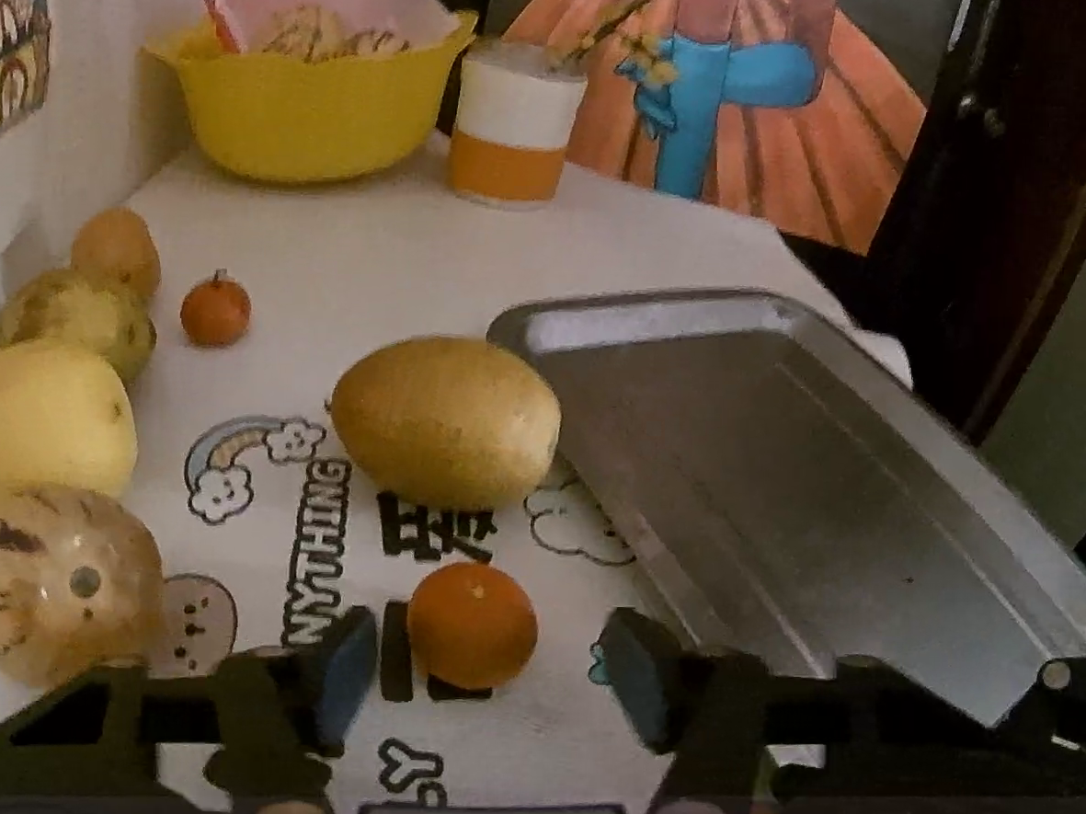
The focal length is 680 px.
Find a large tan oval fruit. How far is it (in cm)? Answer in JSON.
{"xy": [446, 421], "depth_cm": 18.4}
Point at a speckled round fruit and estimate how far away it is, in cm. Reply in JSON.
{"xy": [472, 621], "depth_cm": 15.5}
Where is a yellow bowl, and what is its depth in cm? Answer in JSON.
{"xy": [278, 119], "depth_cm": 34.0}
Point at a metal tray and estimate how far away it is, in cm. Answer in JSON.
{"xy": [798, 513], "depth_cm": 24.2}
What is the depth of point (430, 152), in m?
0.49
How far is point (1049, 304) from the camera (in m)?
0.63
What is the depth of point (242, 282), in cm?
30.3
